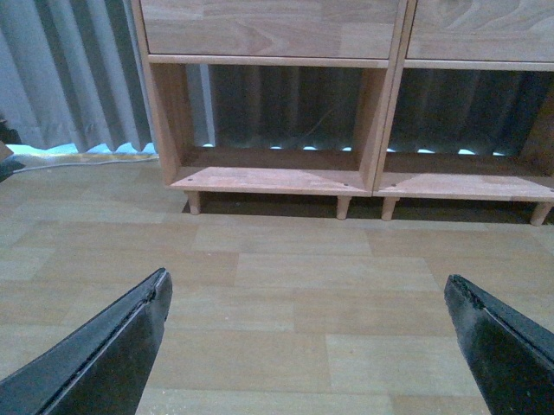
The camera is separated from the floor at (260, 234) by 989 millimeters.
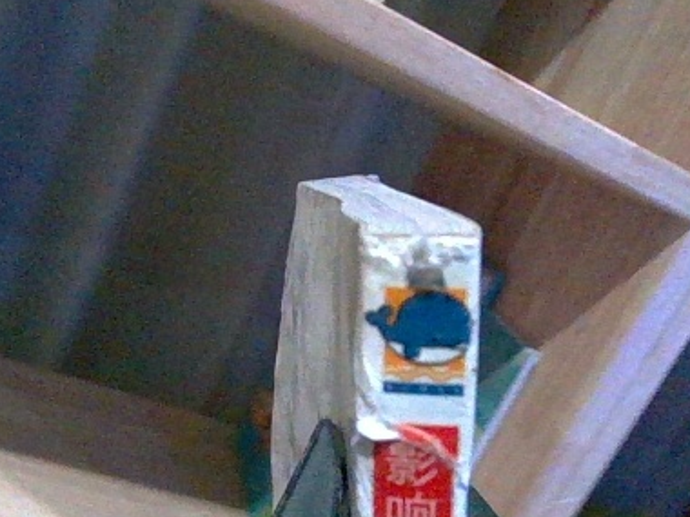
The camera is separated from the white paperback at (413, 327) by 69 millimeters.
